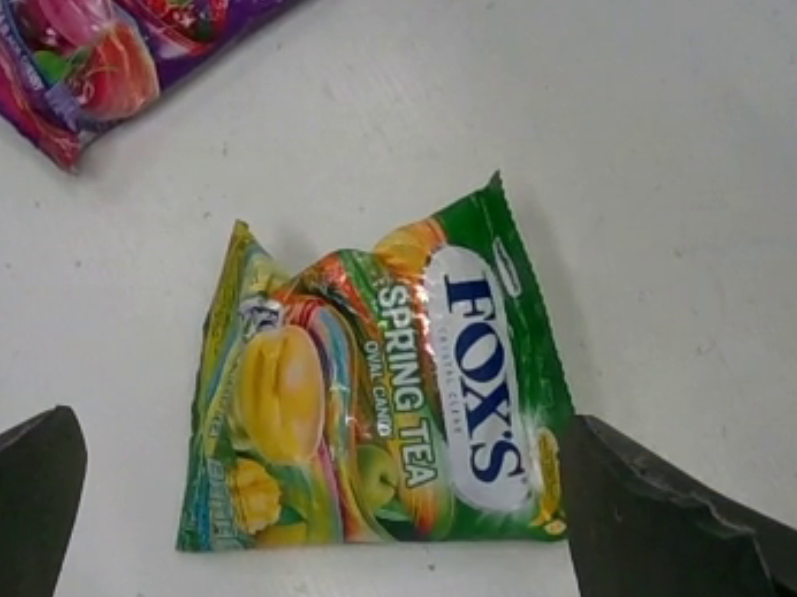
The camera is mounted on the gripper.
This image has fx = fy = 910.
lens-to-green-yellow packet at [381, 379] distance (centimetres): 32.3
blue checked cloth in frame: NO
